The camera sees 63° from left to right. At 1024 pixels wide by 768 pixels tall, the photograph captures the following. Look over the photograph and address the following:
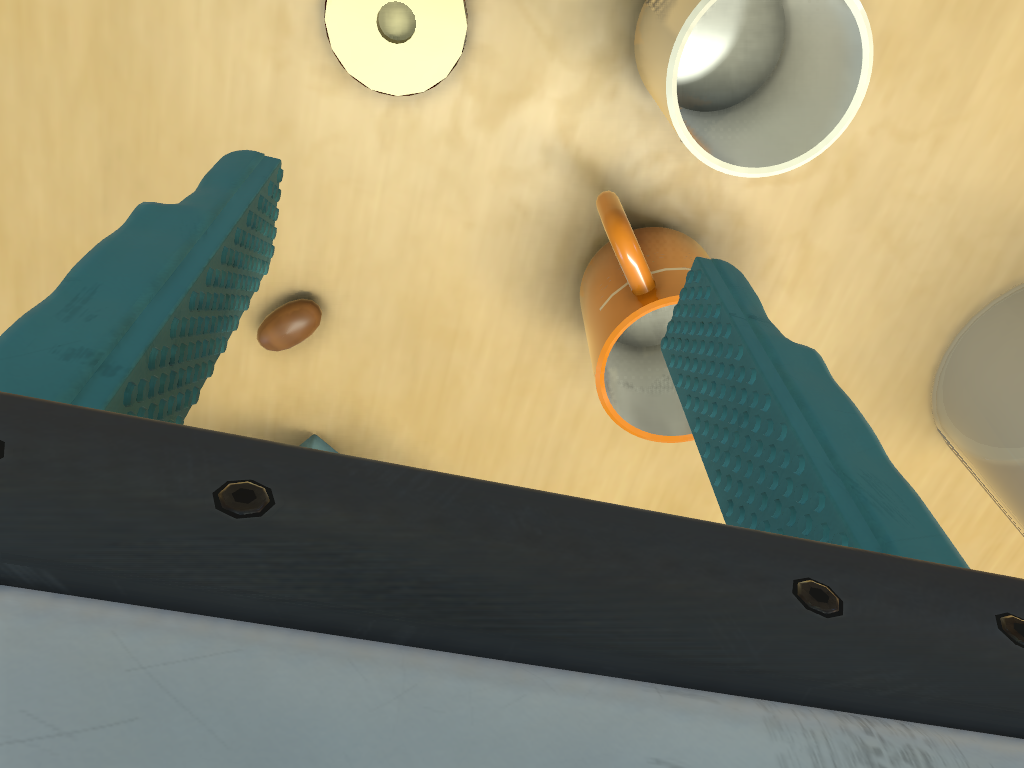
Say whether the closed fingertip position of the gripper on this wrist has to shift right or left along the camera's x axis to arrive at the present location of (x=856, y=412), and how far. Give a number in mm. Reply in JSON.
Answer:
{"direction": "right", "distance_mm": 61}

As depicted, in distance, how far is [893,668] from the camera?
70mm

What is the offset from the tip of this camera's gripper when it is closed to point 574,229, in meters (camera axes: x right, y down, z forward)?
(0.039, -0.054, 0.260)

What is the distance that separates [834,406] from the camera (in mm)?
135

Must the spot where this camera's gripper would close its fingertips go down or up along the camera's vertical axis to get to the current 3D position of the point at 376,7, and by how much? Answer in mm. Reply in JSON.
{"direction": "up", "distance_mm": 141}

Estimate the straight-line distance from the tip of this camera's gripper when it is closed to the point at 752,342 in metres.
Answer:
0.062

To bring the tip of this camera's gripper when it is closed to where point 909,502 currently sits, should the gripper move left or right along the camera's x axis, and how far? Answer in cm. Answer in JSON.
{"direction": "right", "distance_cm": 6.0}

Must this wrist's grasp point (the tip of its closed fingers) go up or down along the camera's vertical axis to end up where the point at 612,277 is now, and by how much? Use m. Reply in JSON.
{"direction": "up", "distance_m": 0.025}

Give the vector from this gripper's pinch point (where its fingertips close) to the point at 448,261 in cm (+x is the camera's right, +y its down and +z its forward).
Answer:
(-2.8, -3.8, 26.7)

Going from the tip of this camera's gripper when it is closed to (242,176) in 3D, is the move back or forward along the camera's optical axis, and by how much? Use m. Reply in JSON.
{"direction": "back", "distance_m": 0.028}

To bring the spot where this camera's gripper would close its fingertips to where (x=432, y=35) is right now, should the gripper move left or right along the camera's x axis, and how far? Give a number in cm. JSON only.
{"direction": "left", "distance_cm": 3.0}

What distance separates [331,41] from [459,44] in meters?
0.058

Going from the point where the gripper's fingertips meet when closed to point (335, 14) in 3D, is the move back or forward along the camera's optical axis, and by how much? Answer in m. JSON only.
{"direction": "forward", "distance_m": 0.195}

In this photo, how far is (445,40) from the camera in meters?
0.385

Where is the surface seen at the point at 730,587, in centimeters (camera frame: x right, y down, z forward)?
(1.9, 1.8, 7.4)

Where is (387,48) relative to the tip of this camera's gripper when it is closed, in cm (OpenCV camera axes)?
(-5.1, -12.7, 20.3)

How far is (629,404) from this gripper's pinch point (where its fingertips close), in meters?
0.243

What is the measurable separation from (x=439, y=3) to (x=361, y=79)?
1.96 inches

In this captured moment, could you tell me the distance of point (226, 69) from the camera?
39.7 cm

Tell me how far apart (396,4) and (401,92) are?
0.125 ft
